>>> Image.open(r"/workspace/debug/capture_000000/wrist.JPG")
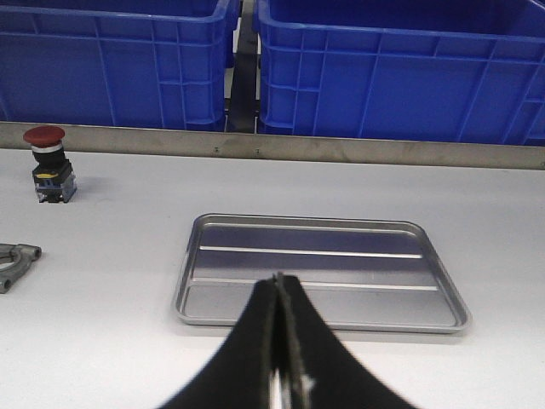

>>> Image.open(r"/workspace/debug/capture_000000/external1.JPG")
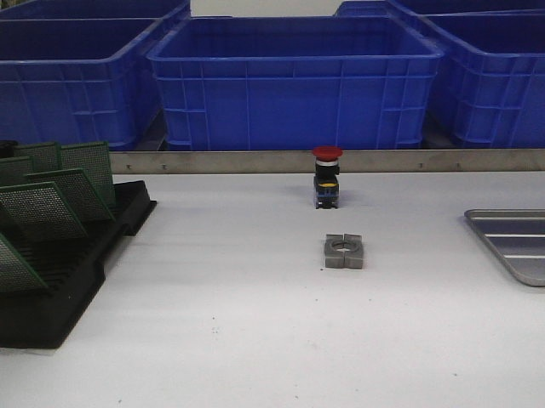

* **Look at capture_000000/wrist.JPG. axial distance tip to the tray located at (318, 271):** 0.234 m
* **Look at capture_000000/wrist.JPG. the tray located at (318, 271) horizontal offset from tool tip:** right by 0.040 m
